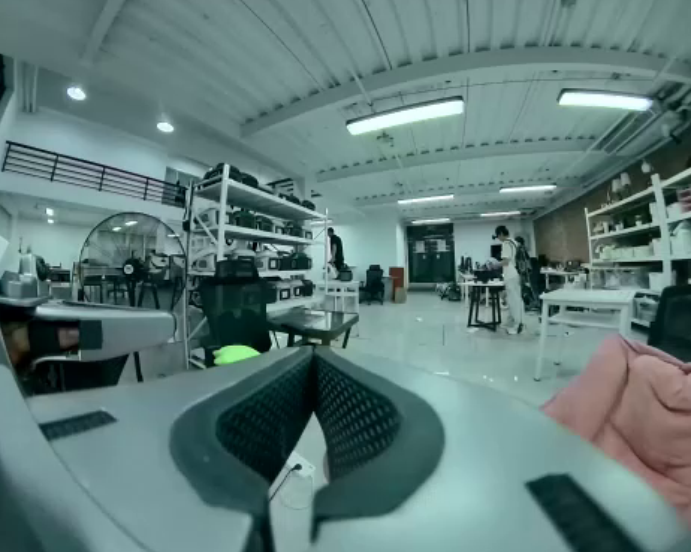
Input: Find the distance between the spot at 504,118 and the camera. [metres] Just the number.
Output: 2.17
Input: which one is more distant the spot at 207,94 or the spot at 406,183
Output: spot at 406,183
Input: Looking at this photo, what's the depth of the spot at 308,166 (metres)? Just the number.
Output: 3.72
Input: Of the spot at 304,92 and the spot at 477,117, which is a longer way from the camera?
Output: spot at 477,117
